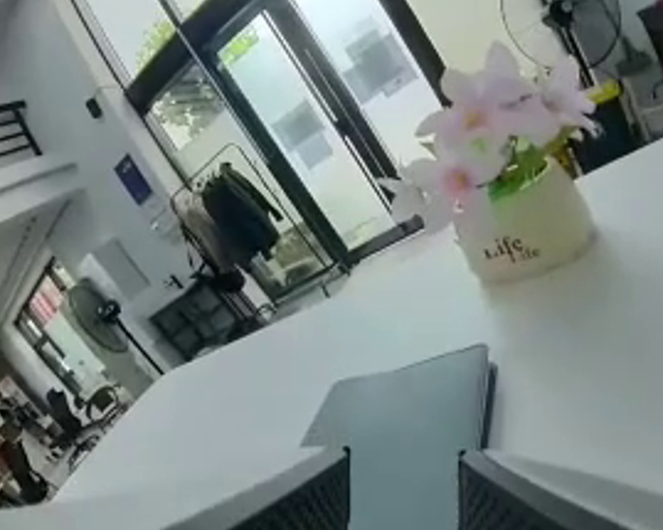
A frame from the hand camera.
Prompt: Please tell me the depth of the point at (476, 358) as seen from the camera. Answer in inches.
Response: About 9.4 inches from the camera.

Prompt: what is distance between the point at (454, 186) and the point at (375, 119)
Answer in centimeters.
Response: That's roughly 287.2 centimeters.

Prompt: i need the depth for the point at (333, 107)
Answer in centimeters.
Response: The depth is 292.8 centimeters.

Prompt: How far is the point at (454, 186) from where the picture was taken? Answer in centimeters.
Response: Around 23.5 centimeters.

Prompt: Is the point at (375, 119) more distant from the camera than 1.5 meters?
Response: Yes.

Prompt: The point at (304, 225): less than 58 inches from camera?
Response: No.

